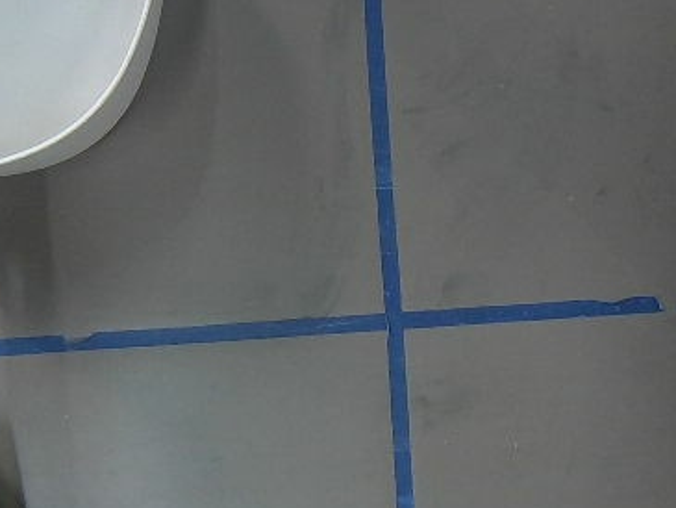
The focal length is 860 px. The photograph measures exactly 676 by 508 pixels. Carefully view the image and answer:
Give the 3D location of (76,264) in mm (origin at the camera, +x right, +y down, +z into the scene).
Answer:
(-149, 6, 503)

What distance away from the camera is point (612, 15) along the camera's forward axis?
491 millimetres

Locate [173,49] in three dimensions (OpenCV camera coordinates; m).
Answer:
(-0.094, -0.117, 0.506)

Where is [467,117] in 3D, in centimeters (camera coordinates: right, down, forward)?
(7.5, -7.8, 49.3)

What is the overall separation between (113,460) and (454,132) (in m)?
0.27

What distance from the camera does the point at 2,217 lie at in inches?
19.97

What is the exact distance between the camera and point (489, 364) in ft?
1.59

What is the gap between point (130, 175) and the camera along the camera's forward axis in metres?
0.50

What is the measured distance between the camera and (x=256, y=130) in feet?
1.64

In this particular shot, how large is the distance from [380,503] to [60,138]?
10.51 inches

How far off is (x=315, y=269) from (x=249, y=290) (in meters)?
0.04

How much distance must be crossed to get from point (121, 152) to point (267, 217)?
92mm

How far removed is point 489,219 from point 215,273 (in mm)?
161

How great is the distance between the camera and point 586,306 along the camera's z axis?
19.06 inches

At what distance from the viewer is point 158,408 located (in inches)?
19.53

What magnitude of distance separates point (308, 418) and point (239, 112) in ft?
0.59

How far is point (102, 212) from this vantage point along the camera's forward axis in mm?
504

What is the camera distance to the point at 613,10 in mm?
491
